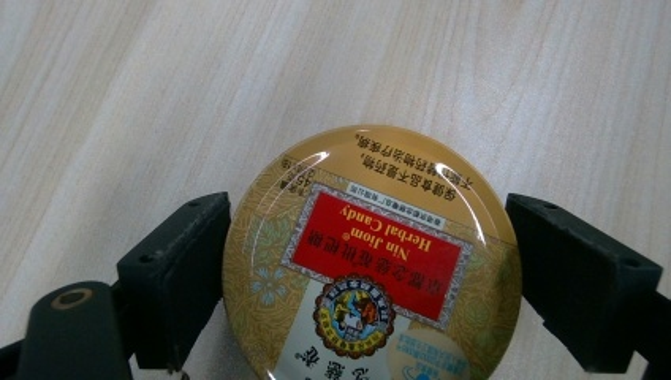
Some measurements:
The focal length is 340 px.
From where the camera is, is the point at (329,209) the more distant one compared to the point at (122,203)? Return a boolean.
False

How distant is the point at (375,45) from the round golden candy tin at (372,262)? Give it in cm. Use a full sentence.
Measured point to point, the round golden candy tin at (372,262) and the point at (375,45) are 7.5 cm apart.

how far the point at (580,72) from the point at (49,208)
Give it in cm. Use a full sentence.
In the real scene, the point at (580,72) and the point at (49,208) are separated by 17.8 cm, point to point.

What distance is there between the point at (526,174) and the point at (122,203)? Give it in cm. Use a full sentence.
The point at (122,203) lies at a distance from the point at (526,174) of about 12.7 cm.

Camera-to-round golden candy tin at (372,262) range? Give it in cm. Use a full sentence.
Measured from the camera, the round golden candy tin at (372,262) is 8.1 cm away.

Can you measure the point at (329,209) to the point at (366,277)? Give it in cm. Use a full sentence.
Between the point at (329,209) and the point at (366,277), the distance is 1.8 cm.

Compute the depth of the point at (49,208) in camera coordinates. Give it in cm. Use a full sentence.
The distance from the camera to the point at (49,208) is 10.5 cm.

